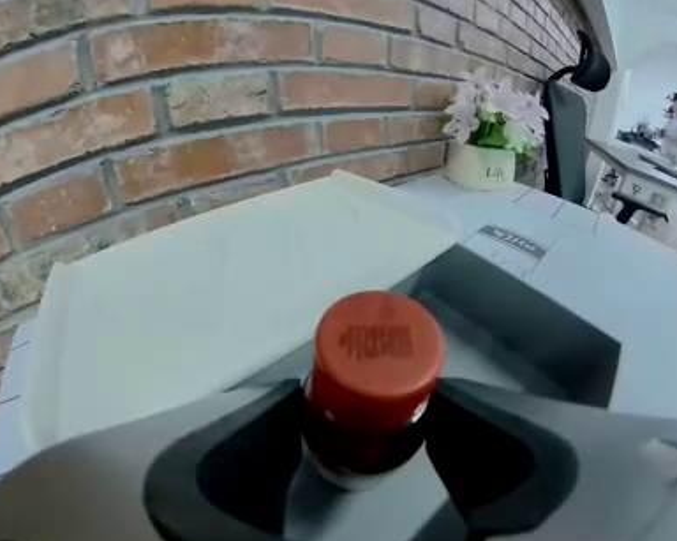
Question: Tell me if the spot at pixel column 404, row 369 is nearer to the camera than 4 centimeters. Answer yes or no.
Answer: no

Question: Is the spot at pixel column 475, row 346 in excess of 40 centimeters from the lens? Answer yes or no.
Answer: no

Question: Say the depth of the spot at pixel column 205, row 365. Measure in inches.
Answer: 3.9 inches

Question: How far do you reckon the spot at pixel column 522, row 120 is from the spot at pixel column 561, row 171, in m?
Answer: 0.538 meters

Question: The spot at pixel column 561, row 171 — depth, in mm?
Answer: 638 millimeters

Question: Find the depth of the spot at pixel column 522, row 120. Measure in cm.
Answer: 31.0 centimeters

